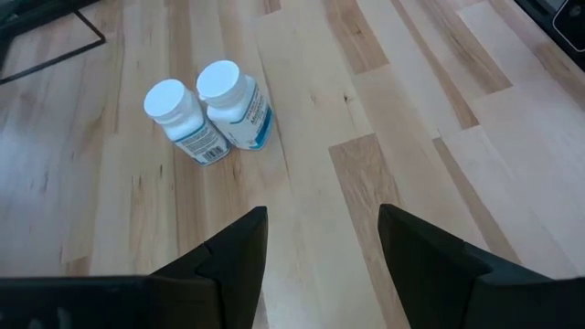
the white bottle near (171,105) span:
91 mm.
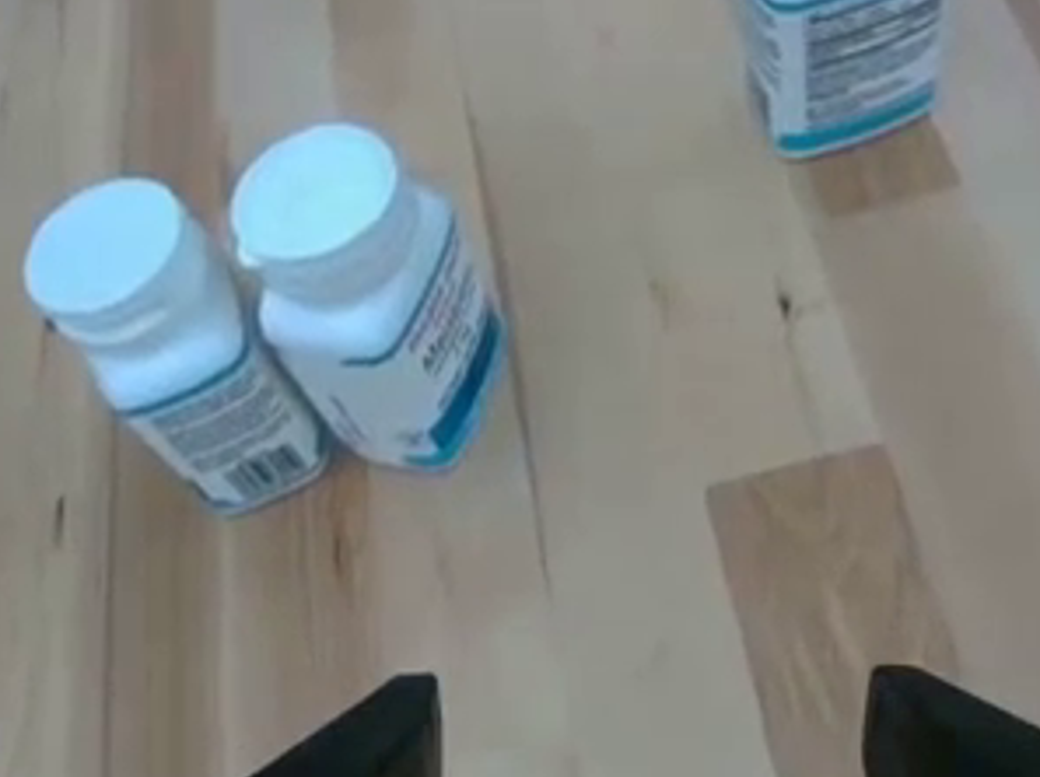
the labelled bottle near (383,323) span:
91 mm.
